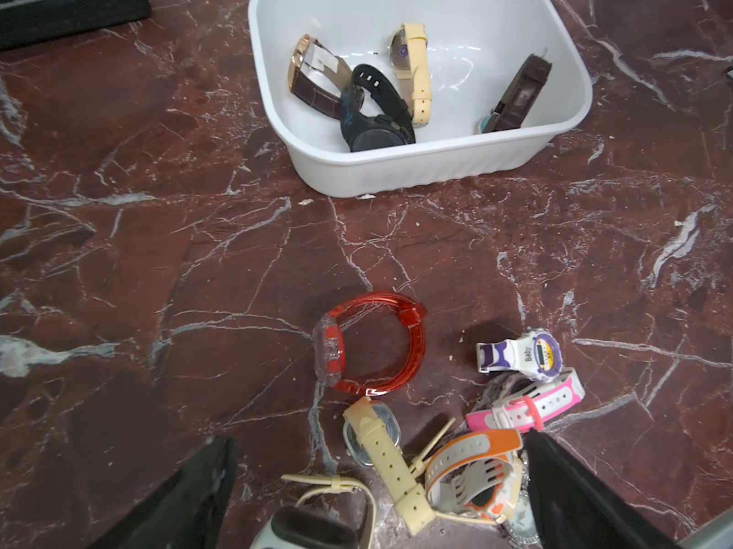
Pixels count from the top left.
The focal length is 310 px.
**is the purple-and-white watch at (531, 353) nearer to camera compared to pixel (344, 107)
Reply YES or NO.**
YES

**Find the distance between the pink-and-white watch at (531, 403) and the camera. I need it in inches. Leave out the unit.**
7.3

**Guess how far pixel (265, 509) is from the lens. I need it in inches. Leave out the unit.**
7.5

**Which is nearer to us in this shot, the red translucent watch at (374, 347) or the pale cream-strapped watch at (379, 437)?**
pale cream-strapped watch

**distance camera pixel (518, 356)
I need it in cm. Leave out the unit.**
19.7

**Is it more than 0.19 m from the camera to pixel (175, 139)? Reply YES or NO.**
YES

